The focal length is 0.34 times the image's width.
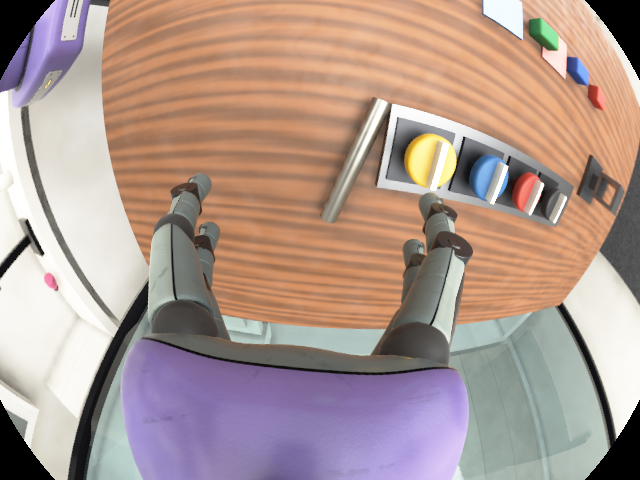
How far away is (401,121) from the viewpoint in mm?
173

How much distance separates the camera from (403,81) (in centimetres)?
16.1

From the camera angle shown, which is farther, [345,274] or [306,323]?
[306,323]

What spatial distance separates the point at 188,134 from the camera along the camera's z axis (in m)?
0.194

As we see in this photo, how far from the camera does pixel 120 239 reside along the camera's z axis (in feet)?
2.348

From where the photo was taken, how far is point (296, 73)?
16.2 cm

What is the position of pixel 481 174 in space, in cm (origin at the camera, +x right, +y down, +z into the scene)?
(16.3, -6.6, 16.8)

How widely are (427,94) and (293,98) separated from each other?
0.136 meters

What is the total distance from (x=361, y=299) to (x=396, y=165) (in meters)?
0.229

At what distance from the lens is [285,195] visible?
0.792ft

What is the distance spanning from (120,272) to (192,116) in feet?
3.363

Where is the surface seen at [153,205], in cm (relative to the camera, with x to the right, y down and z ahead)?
(-24.5, -5.1, 24.9)

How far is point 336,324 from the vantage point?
15.58 inches

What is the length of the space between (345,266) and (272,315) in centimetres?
18.3

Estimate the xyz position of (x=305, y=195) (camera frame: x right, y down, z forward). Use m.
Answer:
(-0.016, -0.051, 0.241)

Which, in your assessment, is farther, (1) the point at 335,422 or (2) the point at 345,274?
(2) the point at 345,274

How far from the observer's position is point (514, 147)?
7.11 inches

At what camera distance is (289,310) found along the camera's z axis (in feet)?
1.220

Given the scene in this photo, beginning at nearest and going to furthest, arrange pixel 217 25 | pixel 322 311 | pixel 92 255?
1. pixel 217 25
2. pixel 322 311
3. pixel 92 255

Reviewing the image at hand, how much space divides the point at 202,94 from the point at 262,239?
196 mm

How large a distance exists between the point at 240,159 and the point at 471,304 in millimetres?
493

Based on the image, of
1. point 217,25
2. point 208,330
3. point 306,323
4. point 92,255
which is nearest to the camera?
point 208,330

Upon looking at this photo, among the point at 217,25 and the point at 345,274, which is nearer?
the point at 217,25
